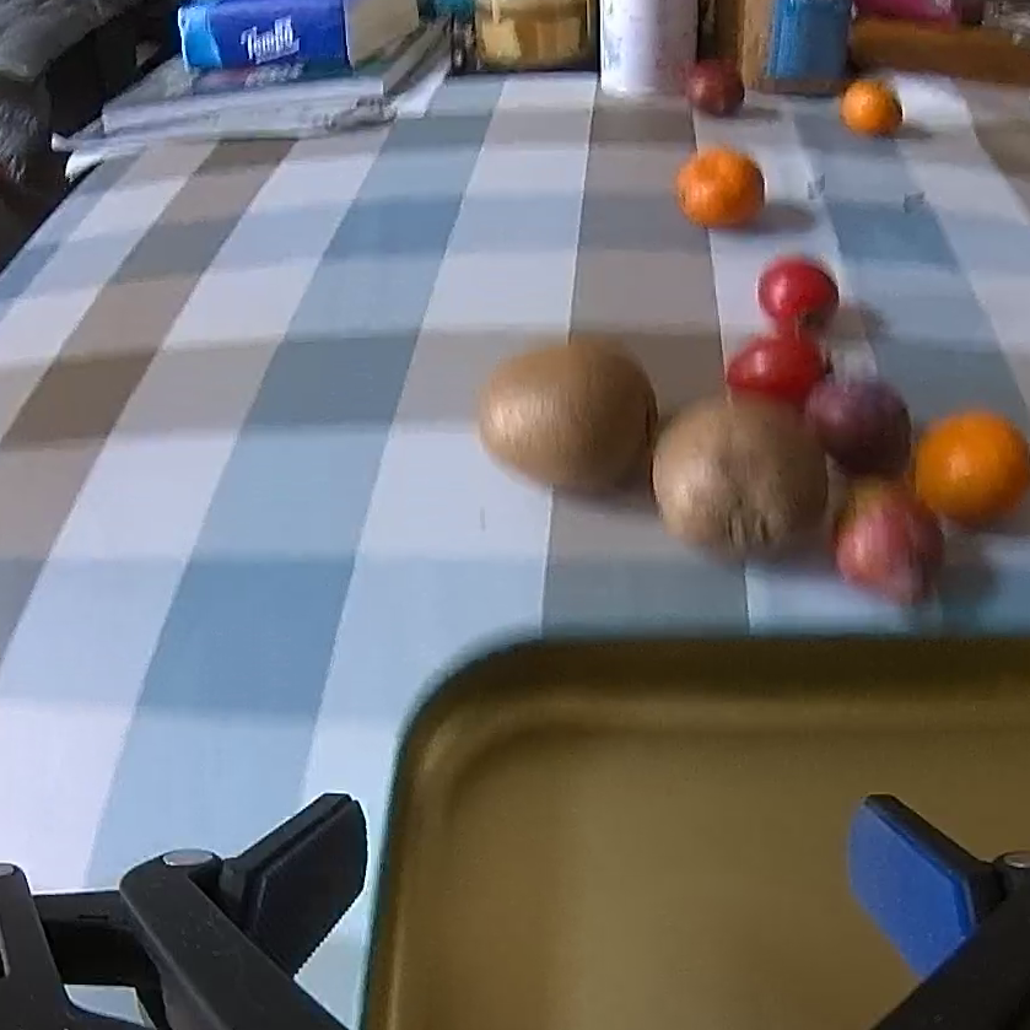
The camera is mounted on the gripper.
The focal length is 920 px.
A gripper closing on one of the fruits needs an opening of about 56 mm.
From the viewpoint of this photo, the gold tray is 247 mm away.
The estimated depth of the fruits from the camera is 261 mm.
